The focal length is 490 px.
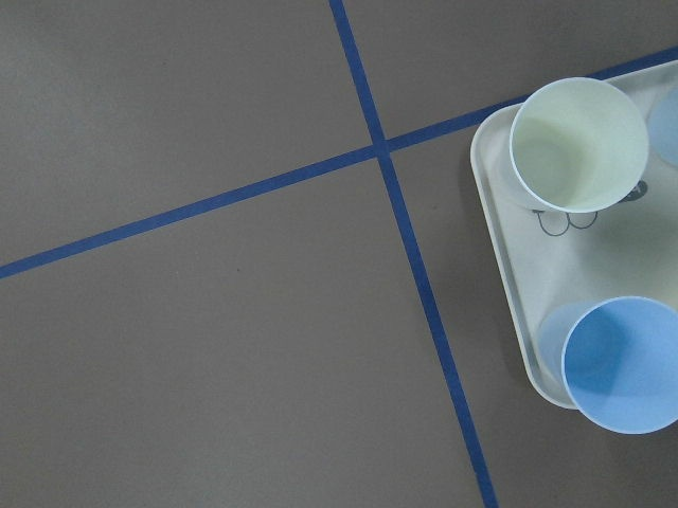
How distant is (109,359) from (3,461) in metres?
0.126

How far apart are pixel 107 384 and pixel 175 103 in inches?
9.07

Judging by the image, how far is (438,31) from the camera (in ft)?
1.216

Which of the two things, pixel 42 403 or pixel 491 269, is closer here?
pixel 491 269

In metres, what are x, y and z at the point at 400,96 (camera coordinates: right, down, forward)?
(0.046, -0.121, 0.373)

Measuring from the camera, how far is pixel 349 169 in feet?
1.232

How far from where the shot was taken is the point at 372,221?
14.69 inches

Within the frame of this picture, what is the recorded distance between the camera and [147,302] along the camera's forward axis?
389 mm

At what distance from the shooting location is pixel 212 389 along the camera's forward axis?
0.383 m

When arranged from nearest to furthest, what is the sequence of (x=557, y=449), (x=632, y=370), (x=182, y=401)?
(x=632, y=370) → (x=557, y=449) → (x=182, y=401)

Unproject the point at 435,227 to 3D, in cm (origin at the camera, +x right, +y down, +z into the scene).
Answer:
(7.2, -2.2, 36.9)

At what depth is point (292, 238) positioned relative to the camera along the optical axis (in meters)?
0.379

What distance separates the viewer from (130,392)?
1.278ft

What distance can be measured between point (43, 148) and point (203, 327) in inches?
7.79

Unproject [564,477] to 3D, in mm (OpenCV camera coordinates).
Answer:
(163, 161, 356)

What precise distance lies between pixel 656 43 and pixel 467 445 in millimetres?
324

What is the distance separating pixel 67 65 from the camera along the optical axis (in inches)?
15.72

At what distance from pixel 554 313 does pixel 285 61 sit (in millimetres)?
277

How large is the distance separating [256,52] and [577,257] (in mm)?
288

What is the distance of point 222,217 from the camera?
38.4cm

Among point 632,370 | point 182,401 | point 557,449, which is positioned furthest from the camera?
point 182,401

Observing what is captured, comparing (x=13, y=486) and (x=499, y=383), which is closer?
(x=499, y=383)

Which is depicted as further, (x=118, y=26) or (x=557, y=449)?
(x=118, y=26)
